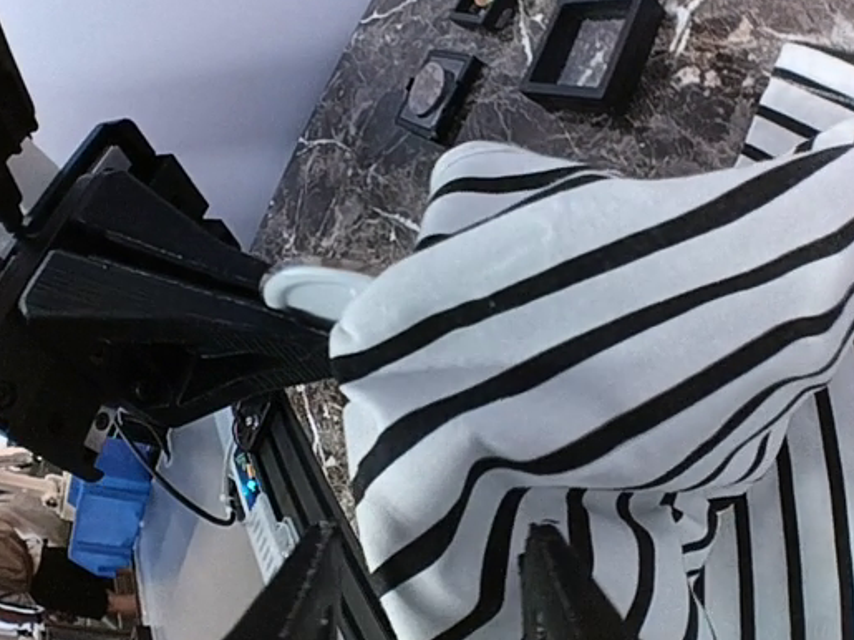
jaw alignment to the small black box near 577,53: 3.3 inches to the right, 2.5 inches up
TCP approach offset of the small black box near 577,53: 10.9 inches
